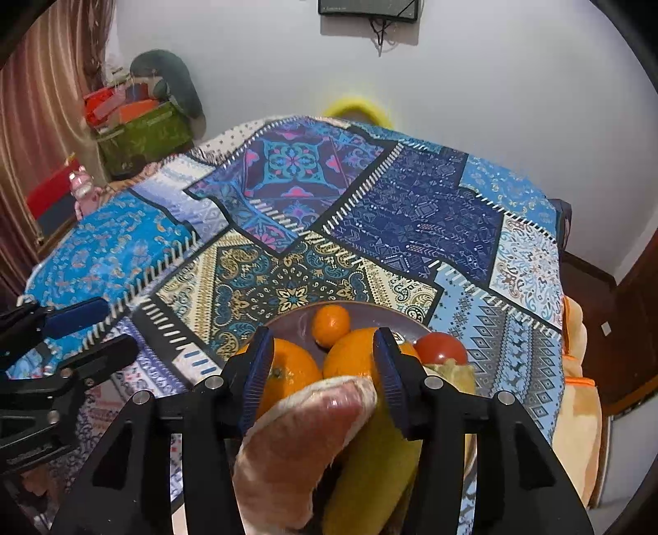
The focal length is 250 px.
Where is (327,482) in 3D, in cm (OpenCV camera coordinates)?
(0.3, 11.0, 9.9)

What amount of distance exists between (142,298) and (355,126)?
440 mm

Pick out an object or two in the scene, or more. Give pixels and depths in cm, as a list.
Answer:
- brown plate (296,320): 20.3 cm
- green box (140,136): 90.5 cm
- tomato (440,348): 15.9 cm
- small orange (330,323): 18.2 cm
- pink citrus wedge (304,432): 9.9 cm

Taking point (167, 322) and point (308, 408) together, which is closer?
point (308, 408)

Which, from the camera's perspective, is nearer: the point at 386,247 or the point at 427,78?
the point at 386,247

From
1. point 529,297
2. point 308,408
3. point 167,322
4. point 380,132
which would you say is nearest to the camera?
point 308,408

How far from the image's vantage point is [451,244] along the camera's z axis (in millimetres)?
268

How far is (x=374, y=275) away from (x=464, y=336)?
11.2cm

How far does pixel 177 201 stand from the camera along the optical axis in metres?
0.29

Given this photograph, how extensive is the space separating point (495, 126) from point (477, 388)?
3.767 ft

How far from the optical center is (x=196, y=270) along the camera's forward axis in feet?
0.80

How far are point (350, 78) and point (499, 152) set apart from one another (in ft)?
2.47

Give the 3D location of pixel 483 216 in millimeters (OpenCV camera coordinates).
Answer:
(220, -77, 289)

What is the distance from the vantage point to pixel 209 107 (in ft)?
3.62

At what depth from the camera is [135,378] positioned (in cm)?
16.1

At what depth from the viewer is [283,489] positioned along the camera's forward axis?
0.09 meters

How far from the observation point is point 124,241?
9.28 inches

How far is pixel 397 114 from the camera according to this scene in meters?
0.93
